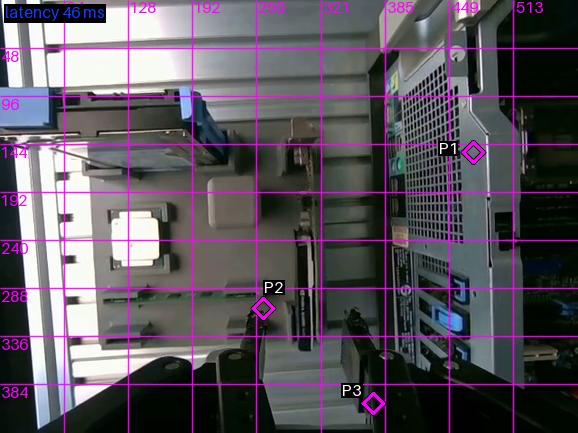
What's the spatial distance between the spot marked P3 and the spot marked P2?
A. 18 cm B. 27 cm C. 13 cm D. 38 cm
B. 27 cm
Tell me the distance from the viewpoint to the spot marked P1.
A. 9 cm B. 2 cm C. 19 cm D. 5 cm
C. 19 cm
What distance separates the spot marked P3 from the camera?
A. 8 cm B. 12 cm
A. 8 cm
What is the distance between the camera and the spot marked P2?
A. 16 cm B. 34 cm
B. 34 cm
